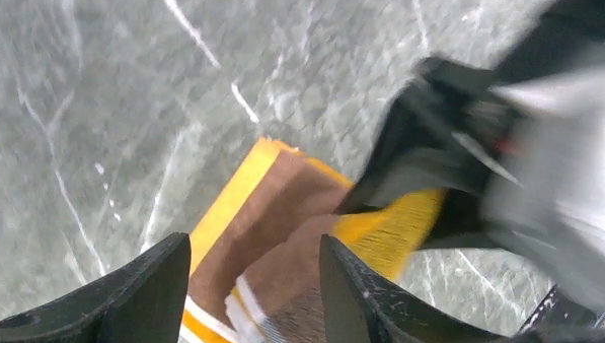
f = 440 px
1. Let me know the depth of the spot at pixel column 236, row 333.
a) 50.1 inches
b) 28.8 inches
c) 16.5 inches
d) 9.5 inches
d
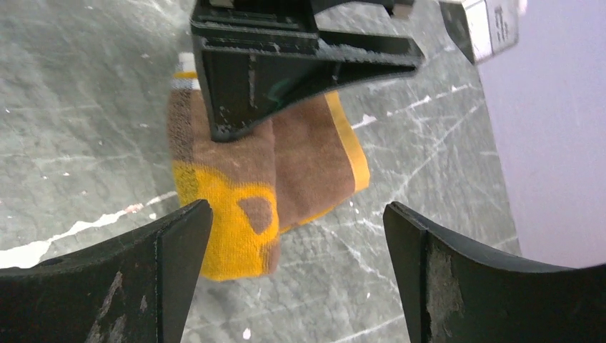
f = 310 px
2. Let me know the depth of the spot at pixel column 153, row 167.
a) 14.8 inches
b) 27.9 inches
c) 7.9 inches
c
